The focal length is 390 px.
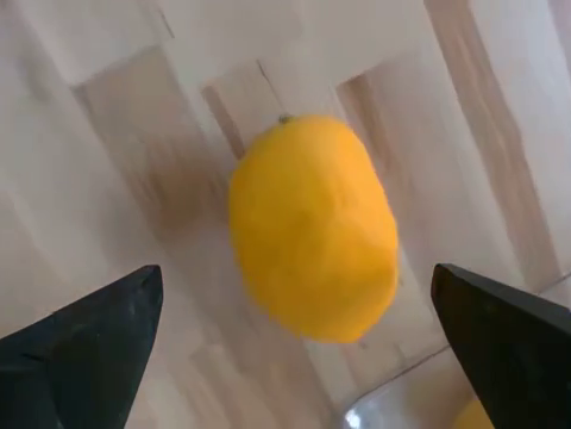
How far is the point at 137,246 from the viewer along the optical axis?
6.24 inches

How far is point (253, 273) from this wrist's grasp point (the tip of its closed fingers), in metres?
0.02

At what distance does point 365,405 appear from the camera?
0.18 metres

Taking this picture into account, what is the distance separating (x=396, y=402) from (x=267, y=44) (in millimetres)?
170

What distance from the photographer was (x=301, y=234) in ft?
0.39

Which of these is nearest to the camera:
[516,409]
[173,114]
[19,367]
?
[19,367]

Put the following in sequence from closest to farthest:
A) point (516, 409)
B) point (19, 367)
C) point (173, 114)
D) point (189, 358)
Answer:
point (19, 367)
point (516, 409)
point (173, 114)
point (189, 358)

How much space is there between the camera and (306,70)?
0.15 m

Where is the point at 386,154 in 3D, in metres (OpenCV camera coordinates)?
(0.041, -0.025, 0.161)

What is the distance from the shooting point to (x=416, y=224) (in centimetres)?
16.8

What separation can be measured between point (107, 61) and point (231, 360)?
0.440 ft

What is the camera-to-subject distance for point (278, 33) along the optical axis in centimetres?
14.7

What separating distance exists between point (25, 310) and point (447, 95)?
0.20 m

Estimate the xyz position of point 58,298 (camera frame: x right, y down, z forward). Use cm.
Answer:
(-9.7, 3.6, 15.9)

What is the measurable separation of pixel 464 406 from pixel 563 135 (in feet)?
0.43

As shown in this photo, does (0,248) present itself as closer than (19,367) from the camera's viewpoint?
No

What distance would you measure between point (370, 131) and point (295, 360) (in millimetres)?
106

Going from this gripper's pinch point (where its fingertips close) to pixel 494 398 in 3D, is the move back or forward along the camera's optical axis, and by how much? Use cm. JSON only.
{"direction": "back", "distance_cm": 2.4}

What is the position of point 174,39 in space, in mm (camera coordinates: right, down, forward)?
(-42, -66, 144)

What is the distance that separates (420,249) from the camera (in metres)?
0.17

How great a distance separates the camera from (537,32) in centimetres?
15.7

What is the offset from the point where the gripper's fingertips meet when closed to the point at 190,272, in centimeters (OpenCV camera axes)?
(-4.6, 0.5, 5.4)

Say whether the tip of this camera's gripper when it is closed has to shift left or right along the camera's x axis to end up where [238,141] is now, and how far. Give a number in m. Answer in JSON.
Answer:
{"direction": "left", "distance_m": 0.024}

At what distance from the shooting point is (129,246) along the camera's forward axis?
0.16 m
